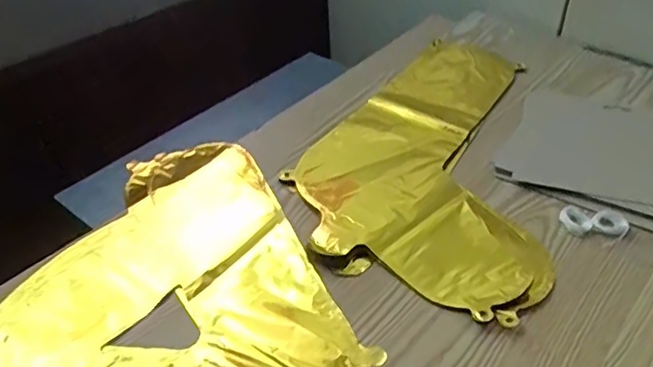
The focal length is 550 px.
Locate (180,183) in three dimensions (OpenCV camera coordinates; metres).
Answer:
(-0.147, 0.000, 0.552)

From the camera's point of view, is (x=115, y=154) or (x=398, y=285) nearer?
(x=398, y=285)

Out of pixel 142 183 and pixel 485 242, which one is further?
pixel 142 183

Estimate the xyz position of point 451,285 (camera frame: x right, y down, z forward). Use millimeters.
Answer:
(98, 81, 433)

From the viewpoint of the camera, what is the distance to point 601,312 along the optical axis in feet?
1.354

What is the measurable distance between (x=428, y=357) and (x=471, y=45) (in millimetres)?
503

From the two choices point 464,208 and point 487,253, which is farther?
point 464,208

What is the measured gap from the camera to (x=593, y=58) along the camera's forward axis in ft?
2.374

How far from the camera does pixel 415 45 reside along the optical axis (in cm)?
76.0

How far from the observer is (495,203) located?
519mm

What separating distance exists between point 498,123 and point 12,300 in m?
0.501

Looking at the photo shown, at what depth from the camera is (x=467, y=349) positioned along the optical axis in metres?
0.394

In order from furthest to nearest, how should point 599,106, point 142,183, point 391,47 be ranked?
point 391,47
point 599,106
point 142,183

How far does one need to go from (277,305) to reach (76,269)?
17.2cm

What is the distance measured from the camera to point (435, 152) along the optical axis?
1.896 ft

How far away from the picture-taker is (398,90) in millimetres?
674

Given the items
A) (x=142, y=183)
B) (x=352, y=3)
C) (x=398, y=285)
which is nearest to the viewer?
(x=398, y=285)

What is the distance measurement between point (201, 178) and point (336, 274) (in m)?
0.184

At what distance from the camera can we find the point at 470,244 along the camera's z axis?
1.525 feet

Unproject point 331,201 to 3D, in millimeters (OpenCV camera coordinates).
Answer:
(5, 16, 510)

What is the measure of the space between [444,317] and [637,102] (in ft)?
1.304

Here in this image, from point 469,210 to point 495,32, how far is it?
40.3 centimetres

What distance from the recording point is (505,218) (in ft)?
1.641
